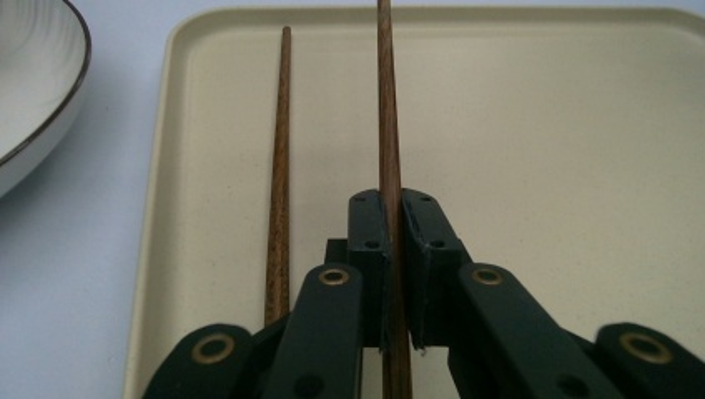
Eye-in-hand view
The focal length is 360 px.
Question: Length of the straight line joining the spot at pixel (300, 228) and the spot at pixel (574, 328) in inches? Number only.
Answer: 4.0

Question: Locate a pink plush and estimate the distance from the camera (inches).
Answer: Not visible.

Question: What's the camera depth reading for the spot at pixel (246, 68) in inches? Number only.
Answer: 7.4

Question: Give the pixel coordinates of a free chopstick.
Answer: (280, 167)

